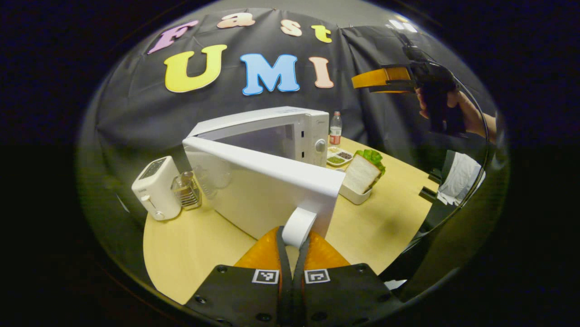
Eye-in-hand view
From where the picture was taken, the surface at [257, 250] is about 9.5 cm away.
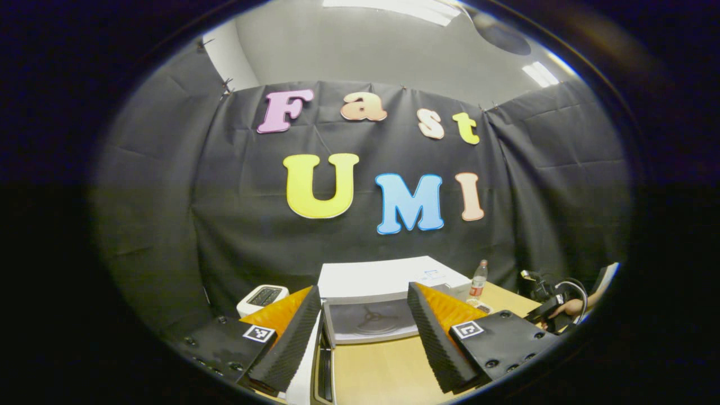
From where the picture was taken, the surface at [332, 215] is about 78.4 cm away.
